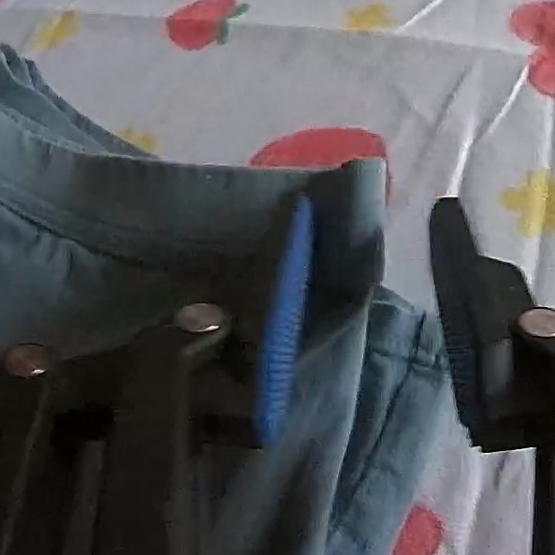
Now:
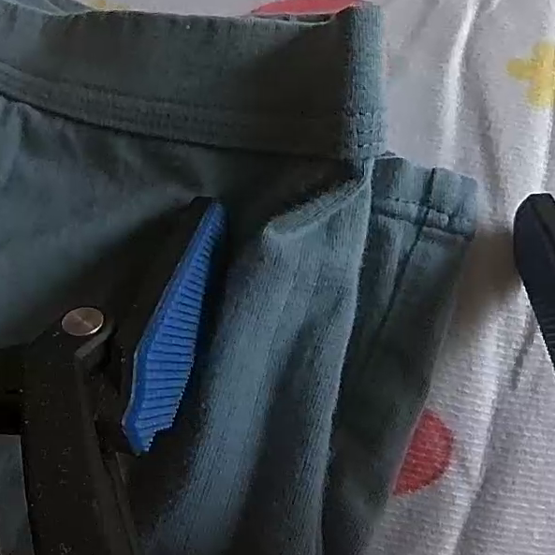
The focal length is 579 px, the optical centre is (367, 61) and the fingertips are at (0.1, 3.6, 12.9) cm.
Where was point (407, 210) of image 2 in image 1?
[399, 350]
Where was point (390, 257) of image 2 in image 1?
[383, 390]
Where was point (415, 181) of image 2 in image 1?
[406, 325]
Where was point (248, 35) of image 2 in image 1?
[262, 183]
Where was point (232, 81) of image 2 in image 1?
[250, 223]
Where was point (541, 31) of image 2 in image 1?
[534, 156]
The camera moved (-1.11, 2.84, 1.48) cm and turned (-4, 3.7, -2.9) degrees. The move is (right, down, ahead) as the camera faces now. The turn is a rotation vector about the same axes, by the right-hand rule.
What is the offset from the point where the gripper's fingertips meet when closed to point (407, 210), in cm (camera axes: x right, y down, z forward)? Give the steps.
In image 1: (399, 350)
Lens distortion: too large to triangulate
Depth by eye: about 11.8 cm
Right of the camera = (x - centre x) * depth / focal length = (407 - 367) * 11.8 / 579 = 0.8 cm
Down from the camera = (y - centre y) * depth / focal length = (210 - 61) * 11.8 / 579 = 3.0 cm
From the fingertips = (right, down, depth) - fingertips = (0.8, 3.0, 11.8) - (0.1, 3.6, 12.9) = (0.7, -0.6, -1.1) cm
Would closing now pinch that exact spot? yes
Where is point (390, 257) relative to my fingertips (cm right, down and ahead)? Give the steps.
In image 1: (383, 390)
Lens distortion: too large to triangulate
Depth by eye: about 11.3 cm
Right of the camera: about 0.5 cm
Down from the camera: about 4.0 cm
From the fingertips = (right, down, depth) - fingertips = (0.5, 4.0, 11.3) - (0.1, 3.6, 12.9) = (0.4, 0.4, -1.6) cm
Would closing now pinch that exact spot? yes
